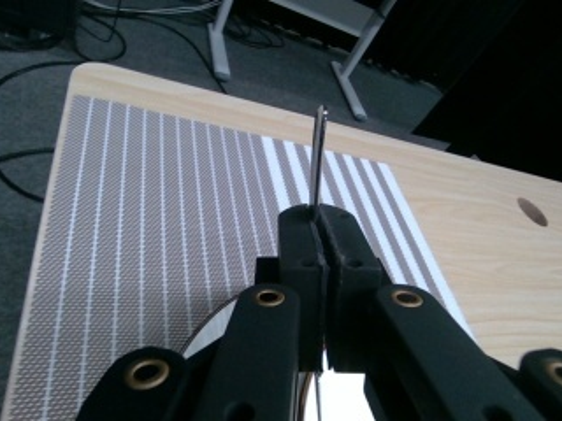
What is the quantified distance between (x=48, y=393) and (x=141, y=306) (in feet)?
0.185

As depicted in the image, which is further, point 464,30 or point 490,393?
point 464,30

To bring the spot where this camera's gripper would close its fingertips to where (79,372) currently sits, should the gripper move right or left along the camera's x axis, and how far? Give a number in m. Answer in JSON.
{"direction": "left", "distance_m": 0.102}

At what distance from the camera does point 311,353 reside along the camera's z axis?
0.084 m

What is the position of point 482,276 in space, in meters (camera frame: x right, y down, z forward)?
(0.191, 0.063, 0.362)

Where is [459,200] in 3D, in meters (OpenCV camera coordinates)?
(0.204, -0.011, 0.435)

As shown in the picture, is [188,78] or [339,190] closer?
[339,190]

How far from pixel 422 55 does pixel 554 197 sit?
222.5 centimetres

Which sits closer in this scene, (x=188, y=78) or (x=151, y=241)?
(x=151, y=241)

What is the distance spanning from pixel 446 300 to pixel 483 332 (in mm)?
39

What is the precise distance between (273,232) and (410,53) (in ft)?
8.441

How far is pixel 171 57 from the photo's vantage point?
1.592 metres

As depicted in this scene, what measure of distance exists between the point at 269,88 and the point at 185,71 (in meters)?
0.395

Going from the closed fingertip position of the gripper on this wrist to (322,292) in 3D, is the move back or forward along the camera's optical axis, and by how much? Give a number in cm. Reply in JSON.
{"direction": "back", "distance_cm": 3.1}

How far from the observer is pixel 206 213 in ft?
0.872

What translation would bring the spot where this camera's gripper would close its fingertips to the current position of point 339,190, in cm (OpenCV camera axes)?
(4.5, -2.6, 23.6)

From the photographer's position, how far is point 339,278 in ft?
0.256

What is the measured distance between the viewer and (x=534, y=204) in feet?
1.723

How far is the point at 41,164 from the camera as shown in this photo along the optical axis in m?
1.002

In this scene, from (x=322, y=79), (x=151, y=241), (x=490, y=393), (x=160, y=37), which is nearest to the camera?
(x=490, y=393)

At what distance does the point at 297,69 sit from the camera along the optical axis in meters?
2.023

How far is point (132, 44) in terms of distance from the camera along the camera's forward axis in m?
1.531

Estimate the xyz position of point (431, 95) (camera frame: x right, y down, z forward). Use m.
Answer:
(1.041, -0.799, 2.642)

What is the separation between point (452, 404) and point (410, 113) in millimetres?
2441

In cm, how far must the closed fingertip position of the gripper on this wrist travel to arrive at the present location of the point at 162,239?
15.0

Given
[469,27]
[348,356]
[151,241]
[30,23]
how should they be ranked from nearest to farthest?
[348,356] < [151,241] < [30,23] < [469,27]

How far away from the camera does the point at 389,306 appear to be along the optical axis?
0.068 meters
